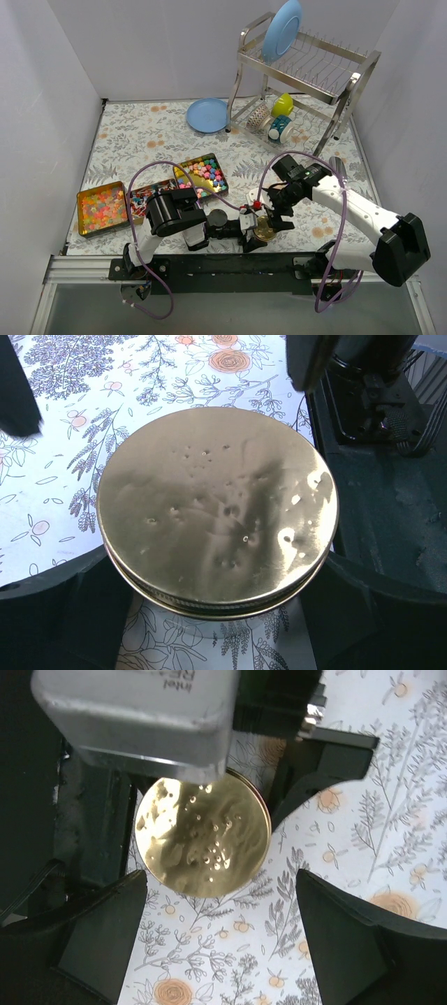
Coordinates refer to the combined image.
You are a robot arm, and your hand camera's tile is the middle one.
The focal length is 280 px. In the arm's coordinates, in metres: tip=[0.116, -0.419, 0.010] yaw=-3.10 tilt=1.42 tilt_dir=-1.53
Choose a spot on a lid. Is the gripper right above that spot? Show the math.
Lid: at (216, 502)
Where the gripper would land: (215, 537)
Gap right in the picture ≈ -0.001 m
Gap up in the picture ≈ -0.014 m (measured parallel to the ground, though from here the point appears above the landing spot)
Picture right, in the arm's axes = (cos(yaw), sin(yaw)) = (cos(-3.10), sin(-3.10)) = (-0.999, -0.042)
Picture up, in the arm's axes = (-sin(yaw), cos(yaw)) = (0.042, -0.999)
Move = gap right × picture right + gap up × picture up = -0.001 × (-0.999, -0.042) + (-0.014) × (0.042, -0.999) = (0.000, 0.014) m
Goal = tip + move = (0.116, -0.419) + (0.000, 0.014) = (0.116, -0.405) m
Length of the move = √(0.000² + 0.014²) = 0.014 m
Lined up (within 0.02 m)? 0.014 < 0.02, so yes
